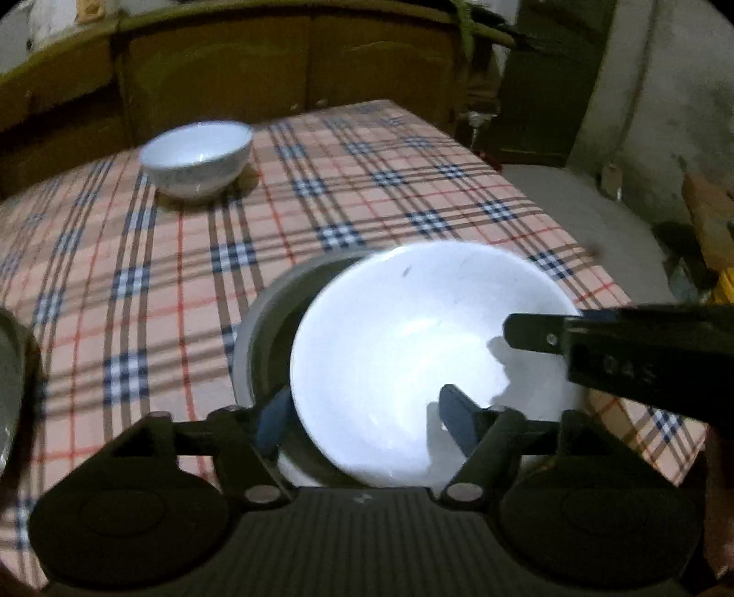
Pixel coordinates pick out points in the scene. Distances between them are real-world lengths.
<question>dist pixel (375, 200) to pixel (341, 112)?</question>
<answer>approx. 34.1 cm</answer>
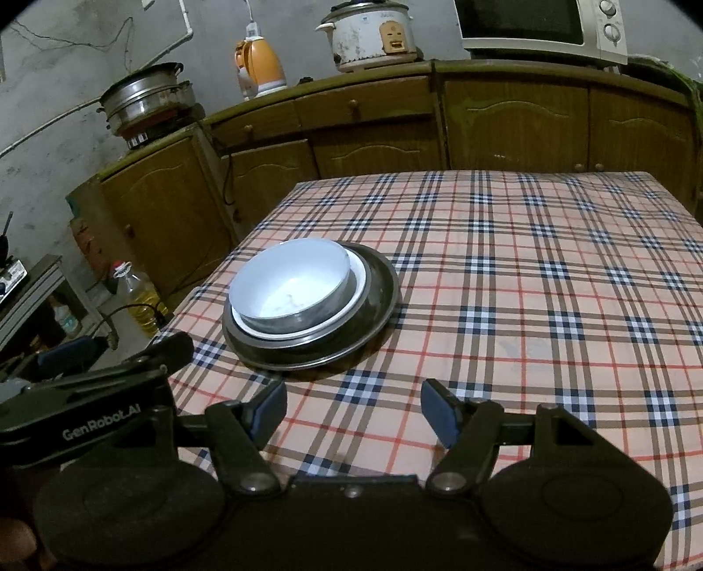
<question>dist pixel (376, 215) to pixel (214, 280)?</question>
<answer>approx. 28.8 cm</answer>
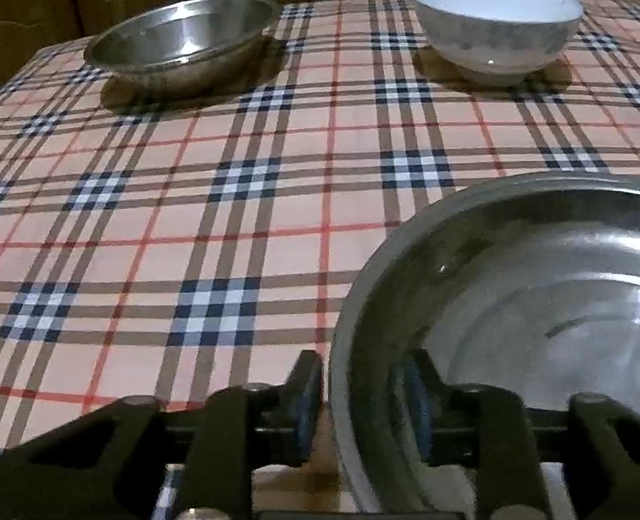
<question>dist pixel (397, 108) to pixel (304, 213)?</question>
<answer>approx. 12.4 cm</answer>
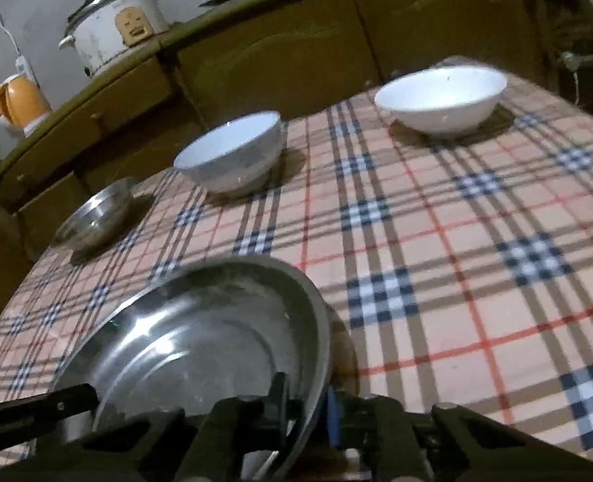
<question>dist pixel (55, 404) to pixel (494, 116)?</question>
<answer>approx. 47.2 cm</answer>
